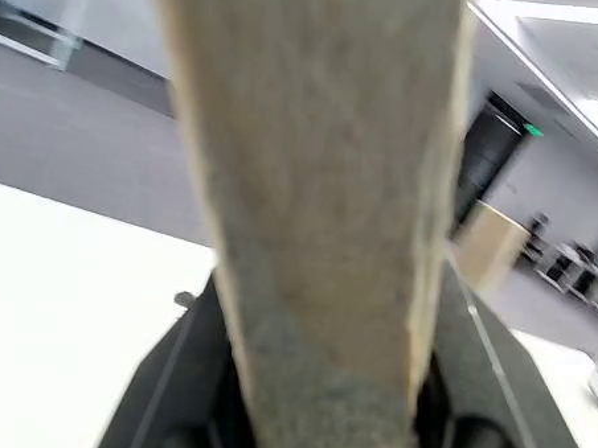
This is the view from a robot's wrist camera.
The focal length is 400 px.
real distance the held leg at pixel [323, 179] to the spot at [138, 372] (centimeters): 4
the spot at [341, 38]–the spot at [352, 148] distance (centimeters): 1
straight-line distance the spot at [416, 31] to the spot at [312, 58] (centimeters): 1
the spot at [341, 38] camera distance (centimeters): 4
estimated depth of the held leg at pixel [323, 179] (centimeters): 5
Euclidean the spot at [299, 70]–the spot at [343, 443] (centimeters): 5
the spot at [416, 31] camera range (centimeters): 4
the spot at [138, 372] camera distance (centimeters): 6
